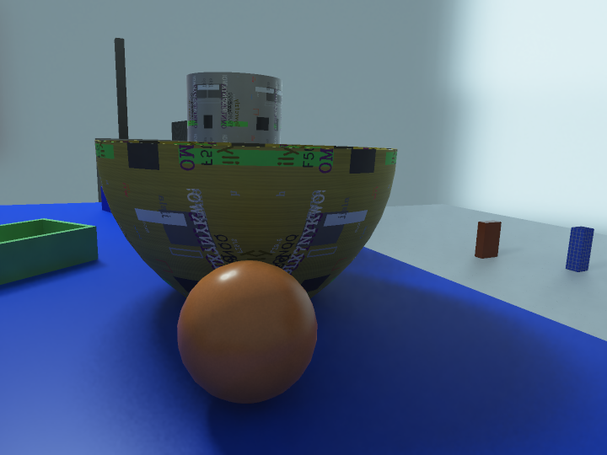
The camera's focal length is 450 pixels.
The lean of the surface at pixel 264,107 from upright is 0°.
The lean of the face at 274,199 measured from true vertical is 9°.
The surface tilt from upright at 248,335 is 18°.
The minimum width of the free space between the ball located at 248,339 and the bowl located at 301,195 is 2.7 cm.
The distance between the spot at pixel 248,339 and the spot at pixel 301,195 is 8.7 cm.
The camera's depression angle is 11°.
